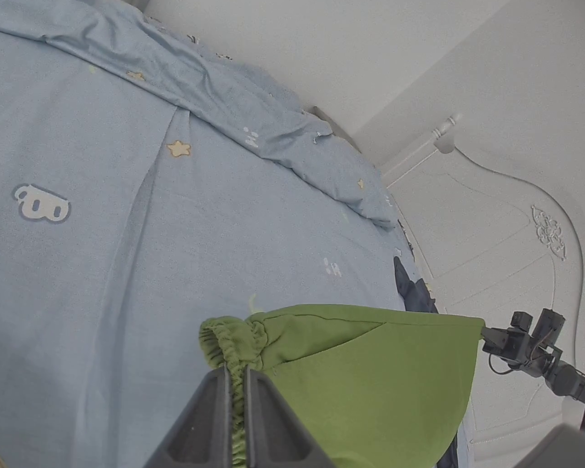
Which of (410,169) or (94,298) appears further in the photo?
(410,169)

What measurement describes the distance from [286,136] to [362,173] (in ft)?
1.073

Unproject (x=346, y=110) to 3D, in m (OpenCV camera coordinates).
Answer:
(0.395, -0.837, 1.541)

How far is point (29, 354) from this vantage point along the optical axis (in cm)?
7.2

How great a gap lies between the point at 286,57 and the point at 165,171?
133.9 cm

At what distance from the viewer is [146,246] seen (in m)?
0.178

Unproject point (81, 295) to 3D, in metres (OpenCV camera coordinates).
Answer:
(-0.144, 0.042, 0.117)

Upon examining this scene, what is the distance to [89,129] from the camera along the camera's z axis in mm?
187

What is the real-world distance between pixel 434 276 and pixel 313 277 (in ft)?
2.838

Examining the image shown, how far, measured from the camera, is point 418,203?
1.127 meters

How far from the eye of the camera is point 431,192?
1.089 m

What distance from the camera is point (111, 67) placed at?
0.261 metres

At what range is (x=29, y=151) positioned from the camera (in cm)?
12.4

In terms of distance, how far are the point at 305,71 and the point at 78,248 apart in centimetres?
153.0

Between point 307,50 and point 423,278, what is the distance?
52.07 inches

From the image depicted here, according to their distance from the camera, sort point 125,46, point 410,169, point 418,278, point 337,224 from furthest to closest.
point 410,169
point 418,278
point 337,224
point 125,46

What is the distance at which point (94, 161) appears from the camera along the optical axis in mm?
176

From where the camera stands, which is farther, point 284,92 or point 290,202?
point 284,92

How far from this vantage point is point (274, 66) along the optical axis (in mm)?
1219

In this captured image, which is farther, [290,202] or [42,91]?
[290,202]

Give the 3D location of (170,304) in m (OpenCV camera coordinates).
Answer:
(-0.098, 0.058, 0.168)

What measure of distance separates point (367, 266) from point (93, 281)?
0.518 metres

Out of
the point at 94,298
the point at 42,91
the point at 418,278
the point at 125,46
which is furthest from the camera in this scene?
the point at 418,278
